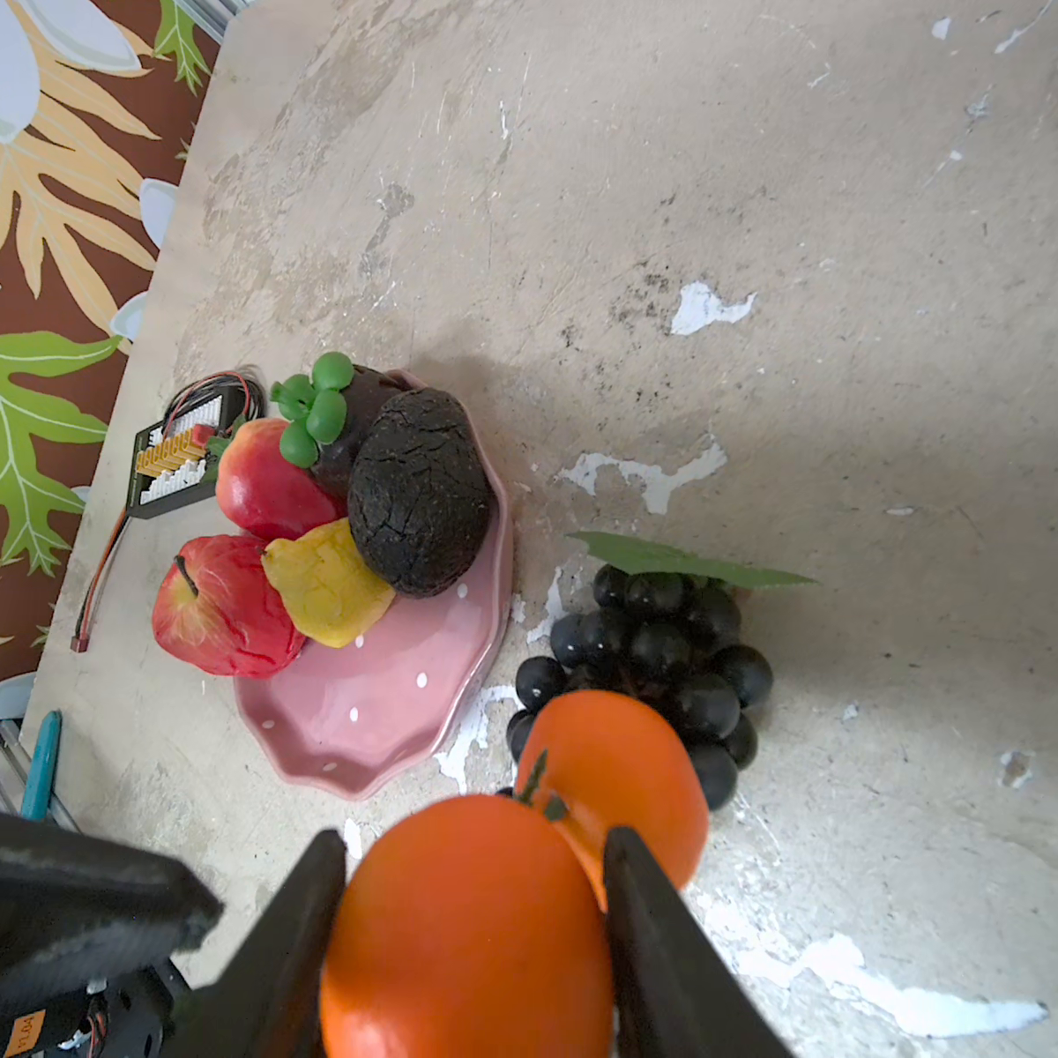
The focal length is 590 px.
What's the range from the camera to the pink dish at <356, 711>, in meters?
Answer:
Somewhere near 0.293 m.
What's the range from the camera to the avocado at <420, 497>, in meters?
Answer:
Somewhere near 0.226 m.
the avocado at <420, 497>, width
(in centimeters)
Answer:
Around 5.7 cm across.
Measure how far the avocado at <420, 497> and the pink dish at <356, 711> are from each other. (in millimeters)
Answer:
Looks like 122 mm.
